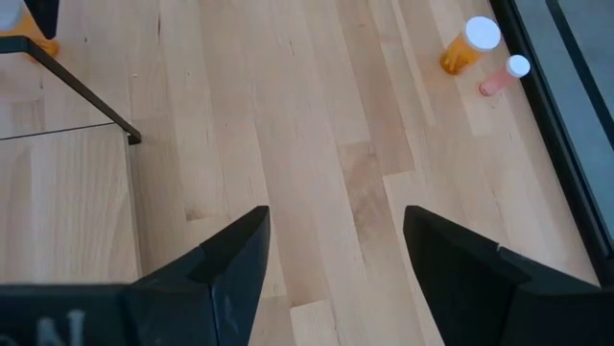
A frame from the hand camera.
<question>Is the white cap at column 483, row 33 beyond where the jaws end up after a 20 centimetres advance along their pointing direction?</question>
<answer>yes</answer>
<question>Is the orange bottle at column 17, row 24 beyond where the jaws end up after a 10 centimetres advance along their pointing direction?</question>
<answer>yes</answer>
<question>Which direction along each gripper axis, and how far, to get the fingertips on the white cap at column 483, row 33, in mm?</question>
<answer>201 to the right; 82 up; 312 forward</answer>
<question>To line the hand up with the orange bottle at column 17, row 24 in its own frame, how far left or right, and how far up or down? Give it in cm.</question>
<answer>31.4 to the left; 8.6 up</answer>
